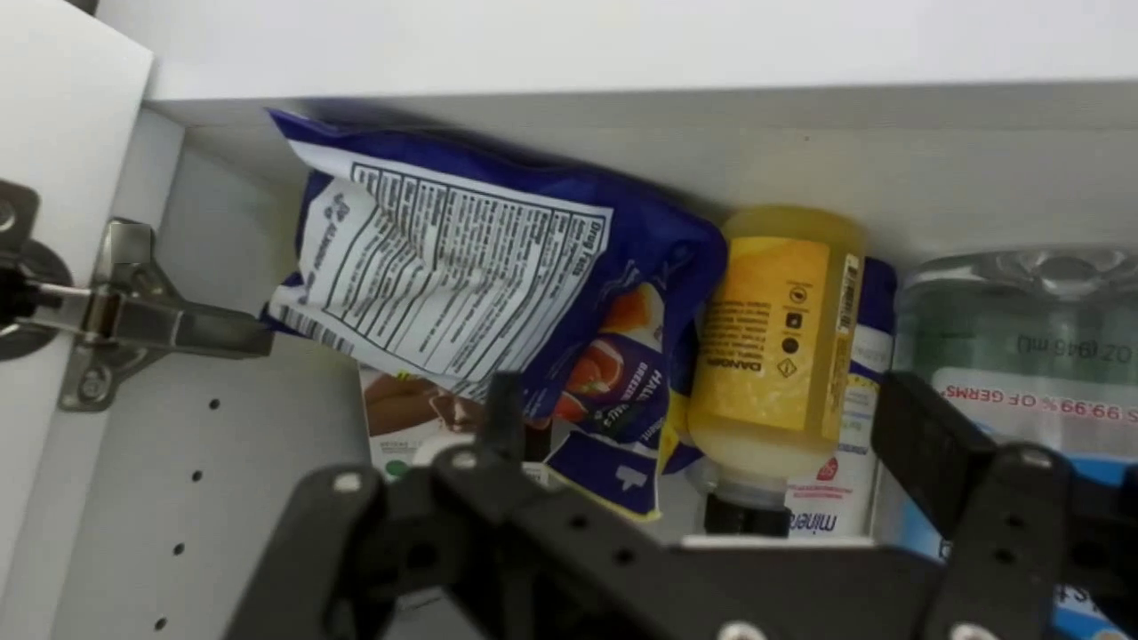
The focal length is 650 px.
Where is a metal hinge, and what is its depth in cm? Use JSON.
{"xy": [170, 324], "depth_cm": 22.5}
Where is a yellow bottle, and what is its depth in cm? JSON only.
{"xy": [773, 328], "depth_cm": 19.6}
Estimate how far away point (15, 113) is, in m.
0.185
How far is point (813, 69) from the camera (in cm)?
13.5
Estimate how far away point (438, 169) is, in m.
0.194
